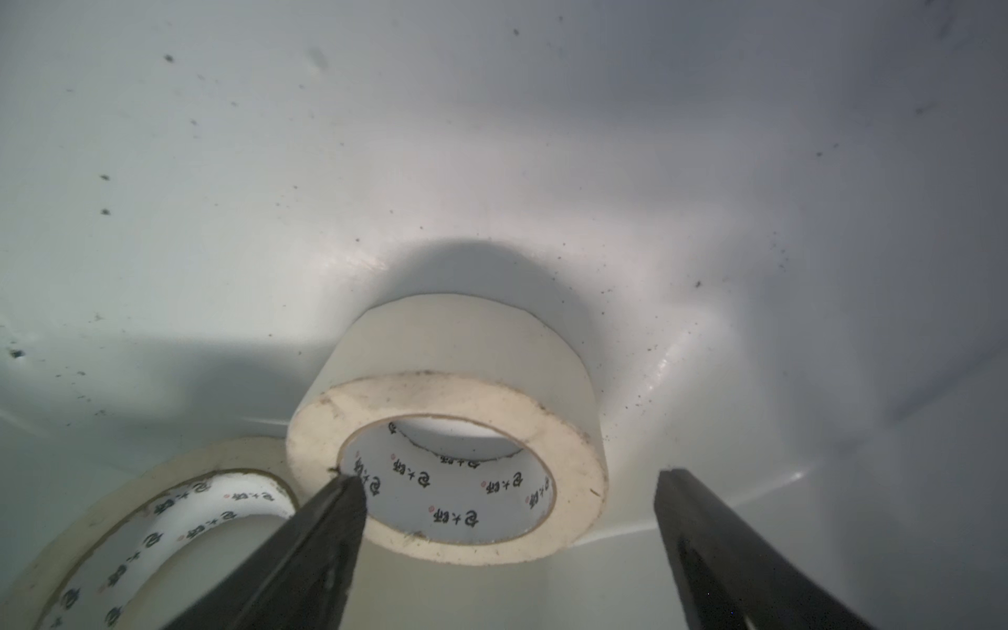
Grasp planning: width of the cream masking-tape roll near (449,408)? 9.6 cm.
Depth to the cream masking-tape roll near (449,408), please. 10.4 cm.
